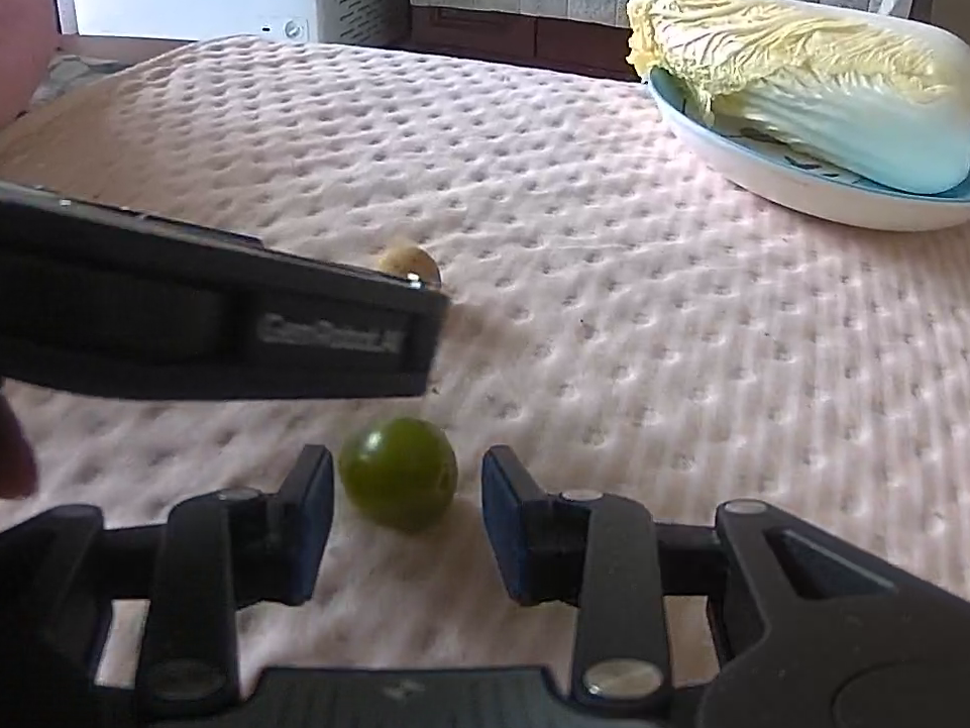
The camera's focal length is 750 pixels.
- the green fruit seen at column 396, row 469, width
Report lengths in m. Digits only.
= 0.03
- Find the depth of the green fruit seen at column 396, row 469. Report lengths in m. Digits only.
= 0.16
